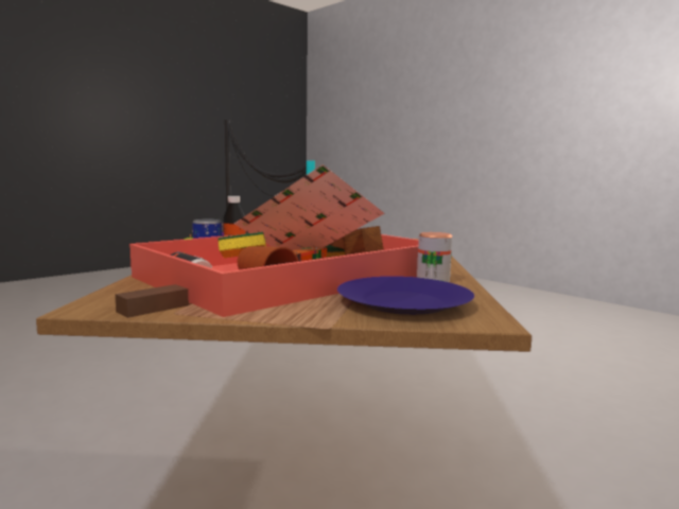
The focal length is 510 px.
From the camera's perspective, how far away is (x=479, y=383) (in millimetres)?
2150

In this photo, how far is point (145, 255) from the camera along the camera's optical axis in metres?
1.071

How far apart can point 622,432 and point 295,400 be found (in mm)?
1167

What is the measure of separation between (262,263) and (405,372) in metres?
1.423

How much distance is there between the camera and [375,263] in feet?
3.583

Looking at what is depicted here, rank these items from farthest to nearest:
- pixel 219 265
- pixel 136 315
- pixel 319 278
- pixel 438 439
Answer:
pixel 438 439 > pixel 219 265 > pixel 319 278 > pixel 136 315

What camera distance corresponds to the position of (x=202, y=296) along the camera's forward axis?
0.902m

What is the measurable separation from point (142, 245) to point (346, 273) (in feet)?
1.545

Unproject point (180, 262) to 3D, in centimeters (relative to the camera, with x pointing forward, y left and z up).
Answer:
(95.2, 29.6, -1.5)

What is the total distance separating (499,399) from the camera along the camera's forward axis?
200.4 cm

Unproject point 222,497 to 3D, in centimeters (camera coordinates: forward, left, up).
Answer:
(137.6, 31.6, -65.7)

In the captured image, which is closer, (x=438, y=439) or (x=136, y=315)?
(x=136, y=315)

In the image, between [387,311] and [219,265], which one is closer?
[387,311]

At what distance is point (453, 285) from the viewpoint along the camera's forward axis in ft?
3.349

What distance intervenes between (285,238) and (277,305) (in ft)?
1.212

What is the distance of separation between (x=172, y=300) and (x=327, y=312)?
0.273 meters

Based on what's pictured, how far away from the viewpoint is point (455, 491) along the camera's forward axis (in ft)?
4.668

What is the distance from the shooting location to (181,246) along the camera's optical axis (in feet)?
3.961

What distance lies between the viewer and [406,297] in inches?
39.19

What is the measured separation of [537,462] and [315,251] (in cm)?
98.2

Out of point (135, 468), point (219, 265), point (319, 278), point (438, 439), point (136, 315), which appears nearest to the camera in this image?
point (136, 315)

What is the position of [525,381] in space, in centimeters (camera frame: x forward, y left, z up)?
(218.1, -79.6, -54.2)
